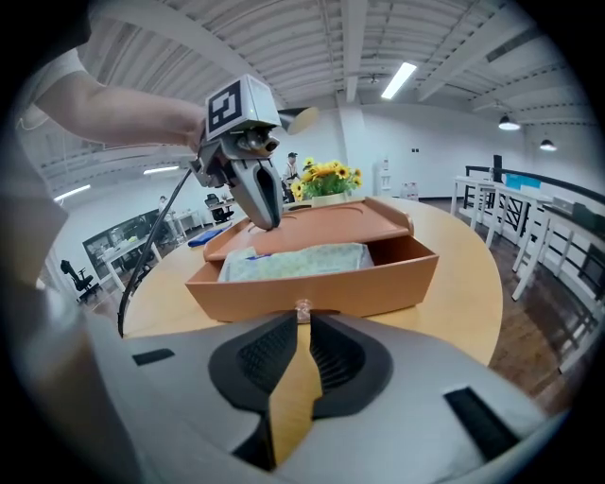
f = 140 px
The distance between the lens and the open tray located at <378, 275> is 106 mm.
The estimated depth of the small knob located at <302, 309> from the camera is 112 mm.
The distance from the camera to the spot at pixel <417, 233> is 235 mm.
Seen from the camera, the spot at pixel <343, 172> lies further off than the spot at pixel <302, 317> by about 212 mm.
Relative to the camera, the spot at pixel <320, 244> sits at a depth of 128 mm.
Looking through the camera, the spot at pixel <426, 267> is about 103 mm away.
